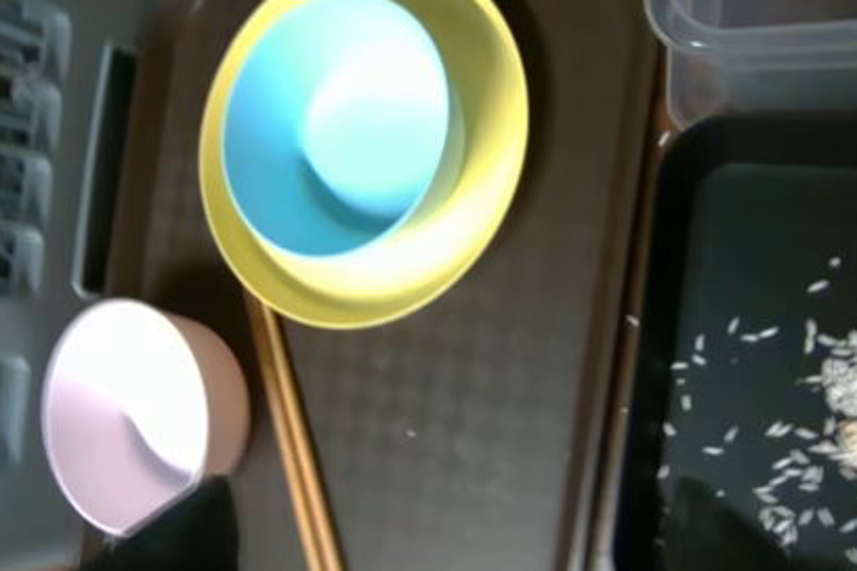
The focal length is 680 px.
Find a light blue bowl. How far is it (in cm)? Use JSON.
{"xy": [339, 145], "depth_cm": 34.8}
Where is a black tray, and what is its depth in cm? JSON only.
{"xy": [788, 192], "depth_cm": 26.7}
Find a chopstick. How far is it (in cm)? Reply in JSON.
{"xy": [278, 376], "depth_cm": 36.4}
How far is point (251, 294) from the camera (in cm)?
37.4
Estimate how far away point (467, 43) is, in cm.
31.8
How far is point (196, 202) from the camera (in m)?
0.398
